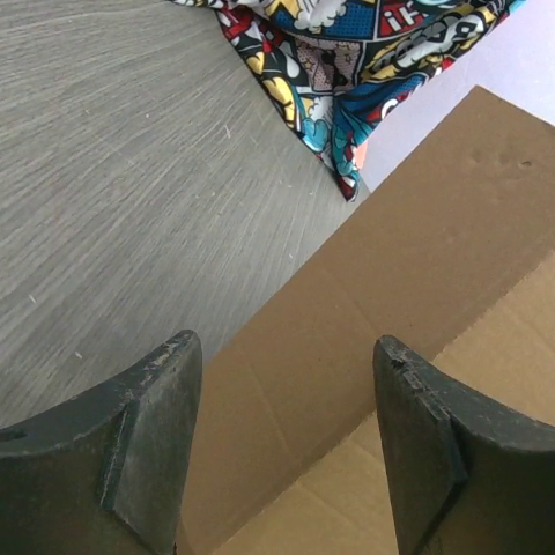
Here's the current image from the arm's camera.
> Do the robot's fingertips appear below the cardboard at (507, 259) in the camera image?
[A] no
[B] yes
B
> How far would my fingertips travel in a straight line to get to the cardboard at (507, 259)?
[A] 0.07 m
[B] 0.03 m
A
